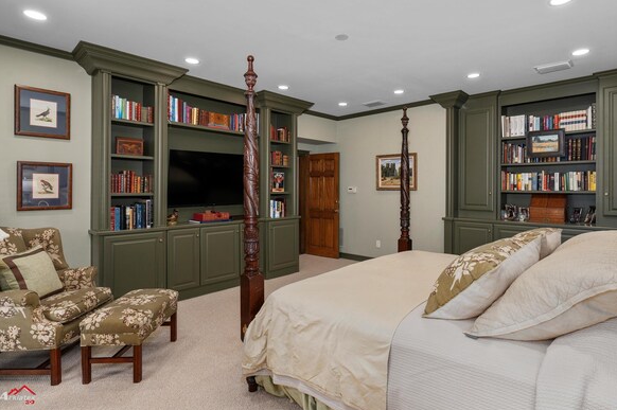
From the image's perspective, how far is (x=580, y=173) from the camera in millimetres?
4177

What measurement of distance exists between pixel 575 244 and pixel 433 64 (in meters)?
2.61

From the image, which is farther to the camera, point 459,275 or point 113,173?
point 113,173

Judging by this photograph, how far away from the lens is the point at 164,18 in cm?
280

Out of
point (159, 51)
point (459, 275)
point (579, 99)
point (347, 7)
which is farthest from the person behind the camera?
point (579, 99)

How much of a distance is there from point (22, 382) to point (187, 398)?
1121mm

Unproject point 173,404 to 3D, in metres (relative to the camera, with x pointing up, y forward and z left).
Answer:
(-1.18, 2.14, 0.80)

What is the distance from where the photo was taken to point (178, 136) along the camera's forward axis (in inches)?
178

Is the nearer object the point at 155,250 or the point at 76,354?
the point at 76,354

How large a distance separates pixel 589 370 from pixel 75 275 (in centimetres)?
338

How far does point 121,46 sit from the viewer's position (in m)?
3.37

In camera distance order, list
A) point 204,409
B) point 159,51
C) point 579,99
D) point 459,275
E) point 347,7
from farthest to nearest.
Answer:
1. point 579,99
2. point 159,51
3. point 347,7
4. point 204,409
5. point 459,275

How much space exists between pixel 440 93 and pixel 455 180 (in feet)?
4.14

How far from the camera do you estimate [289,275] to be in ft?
17.6

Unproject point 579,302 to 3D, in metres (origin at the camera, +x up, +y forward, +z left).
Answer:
(-0.34, 1.23, -0.96)

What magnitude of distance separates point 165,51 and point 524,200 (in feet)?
15.8

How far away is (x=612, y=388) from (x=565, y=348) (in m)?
0.18

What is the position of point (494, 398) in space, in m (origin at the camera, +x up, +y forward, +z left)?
(-0.71, 1.28, -0.68)

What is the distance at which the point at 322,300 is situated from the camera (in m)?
1.92

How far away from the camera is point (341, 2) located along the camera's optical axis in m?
2.52

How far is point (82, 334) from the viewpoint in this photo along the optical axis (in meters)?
2.32

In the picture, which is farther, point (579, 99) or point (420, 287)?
point (579, 99)

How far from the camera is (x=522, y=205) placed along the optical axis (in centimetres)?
481
